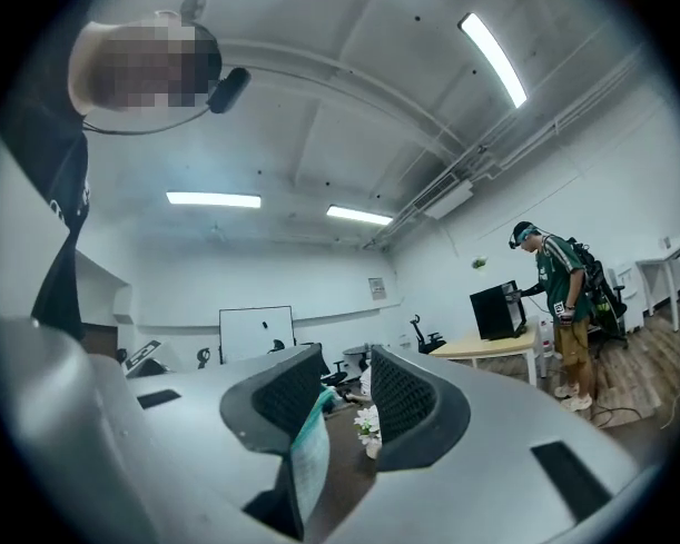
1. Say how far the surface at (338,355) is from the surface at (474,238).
3.47 m
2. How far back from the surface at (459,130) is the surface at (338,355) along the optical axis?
1.41 m
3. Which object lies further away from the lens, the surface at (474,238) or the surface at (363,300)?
the surface at (363,300)
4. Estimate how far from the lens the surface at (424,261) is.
3.61 m
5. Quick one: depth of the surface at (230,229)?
3.00 m
